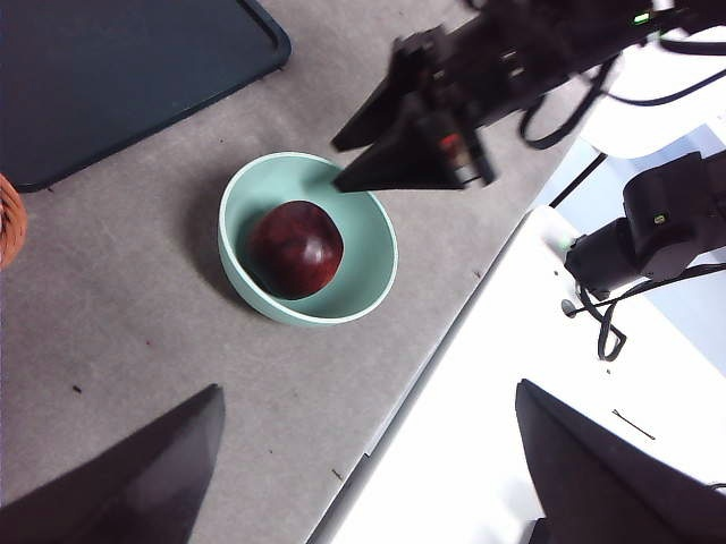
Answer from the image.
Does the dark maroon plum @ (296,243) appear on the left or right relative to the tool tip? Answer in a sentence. With respect to the fingers, the dark maroon plum @ (296,243) is located on the left.
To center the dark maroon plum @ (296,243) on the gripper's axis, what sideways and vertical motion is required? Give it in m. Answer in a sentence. The in-plane displacement from the gripper axis to the dark maroon plum @ (296,243) amounts to 0.047m to the left and 0.023m down.
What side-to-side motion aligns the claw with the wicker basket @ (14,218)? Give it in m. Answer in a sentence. The arm's lateral step to align the jaws with the wicker basket @ (14,218) is 0.165m to the left.
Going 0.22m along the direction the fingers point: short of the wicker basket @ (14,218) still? No.
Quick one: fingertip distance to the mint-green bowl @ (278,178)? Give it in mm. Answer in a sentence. From the end effector fingertips to the mint-green bowl @ (278,178) it is 263mm.
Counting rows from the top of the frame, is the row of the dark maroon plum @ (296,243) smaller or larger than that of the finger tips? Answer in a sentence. The row number is smaller for the dark maroon plum @ (296,243).
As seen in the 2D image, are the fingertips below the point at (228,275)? Yes.
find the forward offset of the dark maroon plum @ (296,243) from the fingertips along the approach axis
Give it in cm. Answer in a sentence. Ignoring sideways offset, the dark maroon plum @ (296,243) is ahead of the fingertips along the tool axis by 19.8cm.
